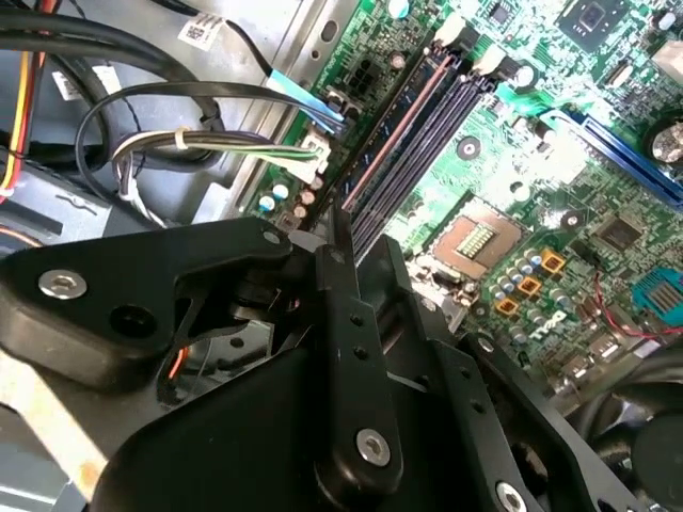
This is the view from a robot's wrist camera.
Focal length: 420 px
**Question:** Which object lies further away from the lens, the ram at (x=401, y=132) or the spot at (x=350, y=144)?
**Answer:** It's the spot at (x=350, y=144).

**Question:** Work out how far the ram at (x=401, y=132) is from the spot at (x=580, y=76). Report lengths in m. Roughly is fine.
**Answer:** About 0.09 m apart.

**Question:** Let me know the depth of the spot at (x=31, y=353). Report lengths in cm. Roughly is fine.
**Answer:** About 6 cm from the camera.

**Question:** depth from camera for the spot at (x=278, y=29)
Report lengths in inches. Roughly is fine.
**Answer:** Estimated at 8 in.

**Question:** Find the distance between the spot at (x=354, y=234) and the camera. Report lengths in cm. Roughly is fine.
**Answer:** Somewhere near 23 cm.

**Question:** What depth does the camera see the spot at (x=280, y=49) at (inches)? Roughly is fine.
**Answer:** It's about 8 in away.

